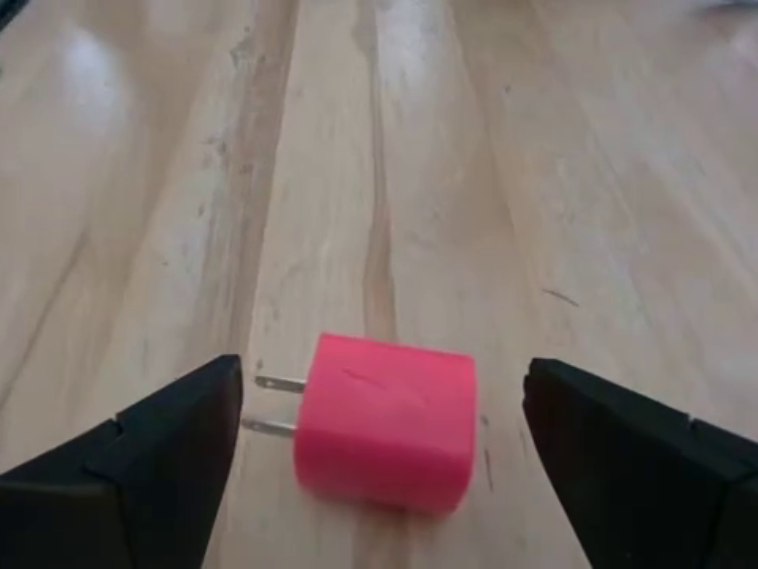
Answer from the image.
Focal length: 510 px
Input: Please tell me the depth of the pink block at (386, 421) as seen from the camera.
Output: 10.4 centimeters
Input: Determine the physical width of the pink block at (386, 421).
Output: 3.5 centimeters
